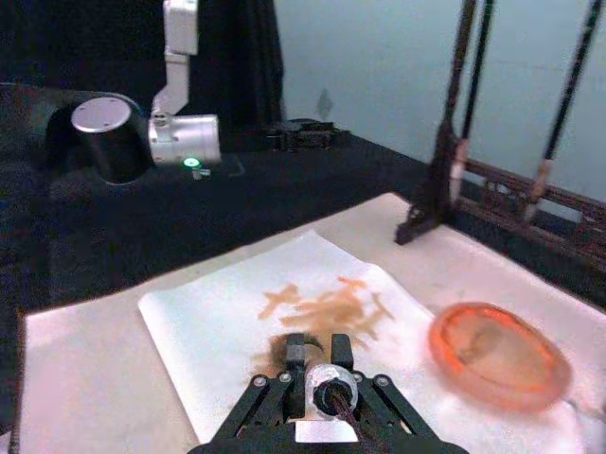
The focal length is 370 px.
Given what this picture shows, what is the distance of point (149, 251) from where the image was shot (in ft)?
1.607

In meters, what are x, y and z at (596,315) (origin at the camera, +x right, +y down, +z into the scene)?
(0.275, 0.082, 0.344)

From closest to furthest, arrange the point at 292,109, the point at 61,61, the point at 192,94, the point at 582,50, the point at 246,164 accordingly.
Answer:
the point at 582,50
the point at 246,164
the point at 61,61
the point at 192,94
the point at 292,109

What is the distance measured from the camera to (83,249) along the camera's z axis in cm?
50.4

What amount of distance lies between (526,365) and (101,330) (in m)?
0.386

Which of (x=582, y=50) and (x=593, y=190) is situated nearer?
(x=582, y=50)

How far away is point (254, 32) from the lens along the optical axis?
94.7cm

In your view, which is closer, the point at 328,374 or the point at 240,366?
the point at 328,374

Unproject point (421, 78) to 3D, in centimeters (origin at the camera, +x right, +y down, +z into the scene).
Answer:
(20.3, -25.0, 62.0)

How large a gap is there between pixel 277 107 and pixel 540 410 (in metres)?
0.962

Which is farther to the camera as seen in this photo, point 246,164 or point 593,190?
point 246,164

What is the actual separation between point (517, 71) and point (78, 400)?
611 mm

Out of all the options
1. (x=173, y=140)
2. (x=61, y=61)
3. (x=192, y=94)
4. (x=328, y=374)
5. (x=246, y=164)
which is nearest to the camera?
(x=328, y=374)

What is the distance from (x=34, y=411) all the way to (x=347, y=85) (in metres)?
0.743

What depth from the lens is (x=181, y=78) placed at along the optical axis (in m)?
0.354

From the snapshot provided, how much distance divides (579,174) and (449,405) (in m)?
0.358

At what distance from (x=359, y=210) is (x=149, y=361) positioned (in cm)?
33.6

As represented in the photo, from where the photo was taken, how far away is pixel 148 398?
0.996 feet

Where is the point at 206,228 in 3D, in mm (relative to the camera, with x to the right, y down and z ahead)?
(-133, 2, 529)

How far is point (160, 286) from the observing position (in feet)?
1.396

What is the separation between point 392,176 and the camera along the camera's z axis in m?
0.630

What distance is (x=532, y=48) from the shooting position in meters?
0.460

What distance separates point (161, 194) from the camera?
636mm
